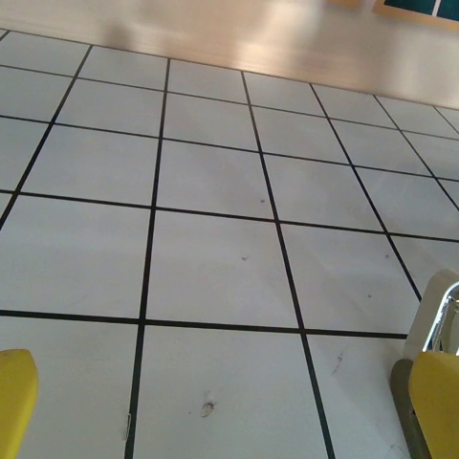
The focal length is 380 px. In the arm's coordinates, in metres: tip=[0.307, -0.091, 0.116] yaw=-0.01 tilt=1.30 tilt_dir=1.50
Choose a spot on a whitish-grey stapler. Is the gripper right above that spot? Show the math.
Whitish-grey stapler: pixel (449, 311)
Spot straight below the gripper: below the picture
Error right in the picture: about 0.135 m
Error up in the picture: about 0.072 m
Picture right, in the arm's axes = (cos(yaw), sin(yaw)) = (cos(-0.01), sin(-0.01)) = (1.000, -0.010)
Picture up, in the arm's axes = (-sin(yaw), cos(yaw)) = (0.010, 1.000)
Move = error right * picture right + error up * picture up = 0.135 * (1.000, -0.010) + 0.072 * (0.010, 1.000) = (0.136, 0.071) m
Goal = tip + move = (0.307, -0.091) + (0.136, 0.071) = (0.443, -0.020) m
Distance to move = sqrt(0.136^2 + 0.071^2) = 0.153 m
Lined up (within 0.02 m)? 0.153 >= 0.02, so no
